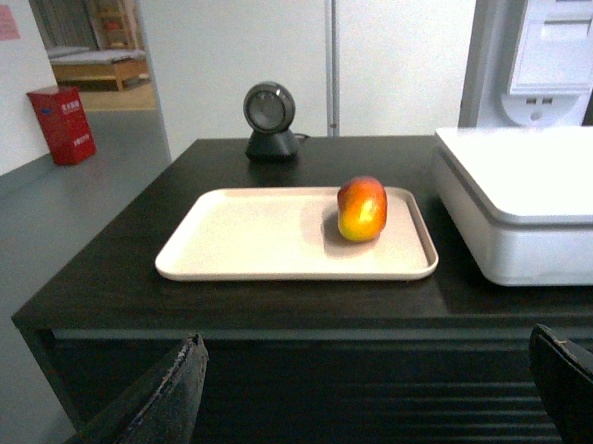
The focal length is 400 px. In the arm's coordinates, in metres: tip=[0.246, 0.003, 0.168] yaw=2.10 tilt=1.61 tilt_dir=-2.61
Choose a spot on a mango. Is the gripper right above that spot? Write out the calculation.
Mango: at (362, 209)
Where the gripper would land: below the picture
Gap right in the picture: about 0.030 m
Gap up in the picture: about 0.339 m
Picture right, in the arm's axes = (cos(yaw), sin(yaw)) = (cos(2.10), sin(2.10)) = (-0.505, 0.863)
Picture up, in the arm's axes = (-sin(yaw), cos(yaw)) = (-0.863, -0.505)
Move = gap right * picture right + gap up * picture up = 0.030 * (-0.505, 0.863) + 0.339 * (-0.863, -0.505) = (-0.308, -0.145) m
Target = tip + move = (0.246, 0.003) + (-0.308, -0.145) = (-0.062, -0.142) m
Distance to move = sqrt((-0.308)^2 + (-0.145)^2) = 0.340 m
Lined up (within 0.02 m)? 0.340 >= 0.02, so no
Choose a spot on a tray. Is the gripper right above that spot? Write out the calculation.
Tray: at (249, 245)
Where the gripper would land: below the picture
Gap right in the picture: about -0.102 m
Gap up in the picture: about 0.345 m
Picture right, in the arm's axes = (cos(yaw), sin(yaw)) = (cos(2.10), sin(2.10)) = (-0.505, 0.863)
Picture up, in the arm's axes = (-sin(yaw), cos(yaw)) = (-0.863, -0.505)
Move = gap right * picture right + gap up * picture up = -0.102 * (-0.505, 0.863) + 0.345 * (-0.863, -0.505) = (-0.246, -0.262) m
Target = tip + move = (0.246, 0.003) + (-0.246, -0.262) = (0.000, -0.259) m
Distance to move = sqrt((-0.246)^2 + (-0.262)^2) = 0.359 m
Lined up (within 0.02 m)? 0.359 >= 0.02, so no
